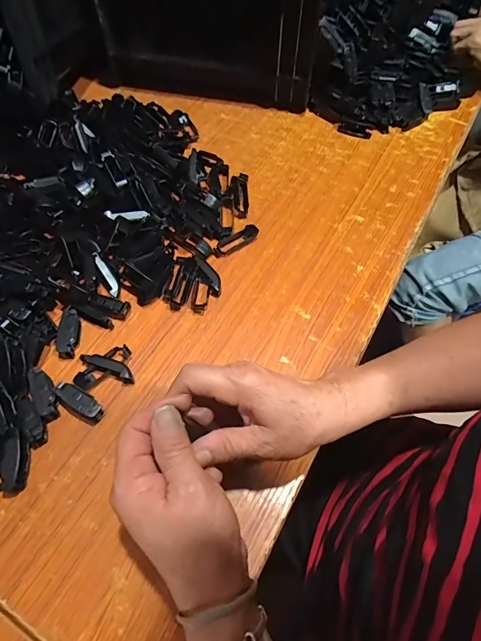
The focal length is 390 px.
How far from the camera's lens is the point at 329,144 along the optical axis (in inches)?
21.53

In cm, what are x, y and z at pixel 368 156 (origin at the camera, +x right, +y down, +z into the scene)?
(17.4, -22.2, 53.0)

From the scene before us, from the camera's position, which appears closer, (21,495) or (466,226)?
(21,495)

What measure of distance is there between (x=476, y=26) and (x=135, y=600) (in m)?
0.796

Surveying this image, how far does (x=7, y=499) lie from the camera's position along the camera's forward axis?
1.047ft

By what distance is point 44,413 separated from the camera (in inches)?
13.38

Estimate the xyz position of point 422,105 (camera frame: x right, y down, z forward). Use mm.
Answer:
(264, -311, 565)

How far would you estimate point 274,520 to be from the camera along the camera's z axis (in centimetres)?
31.2

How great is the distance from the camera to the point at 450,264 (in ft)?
2.130

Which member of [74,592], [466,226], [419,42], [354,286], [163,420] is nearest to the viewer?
[163,420]

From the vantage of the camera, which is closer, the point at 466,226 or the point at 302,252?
the point at 302,252

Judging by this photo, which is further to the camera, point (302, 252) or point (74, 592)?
point (302, 252)

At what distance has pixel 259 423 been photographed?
27.6 cm

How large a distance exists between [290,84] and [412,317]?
426mm

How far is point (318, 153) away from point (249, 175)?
10.6 cm

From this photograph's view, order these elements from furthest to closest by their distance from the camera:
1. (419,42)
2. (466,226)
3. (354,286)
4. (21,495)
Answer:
1. (466,226)
2. (419,42)
3. (354,286)
4. (21,495)

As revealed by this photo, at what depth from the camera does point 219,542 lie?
22.6 cm

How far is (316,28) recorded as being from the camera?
49.3cm

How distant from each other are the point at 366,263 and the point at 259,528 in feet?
0.965

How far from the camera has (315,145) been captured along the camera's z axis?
21.41 inches

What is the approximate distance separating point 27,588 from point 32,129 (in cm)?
47.9

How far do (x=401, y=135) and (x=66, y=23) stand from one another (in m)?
0.477

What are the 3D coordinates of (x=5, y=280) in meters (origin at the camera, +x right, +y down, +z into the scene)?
(-0.226, -0.038, 0.375)
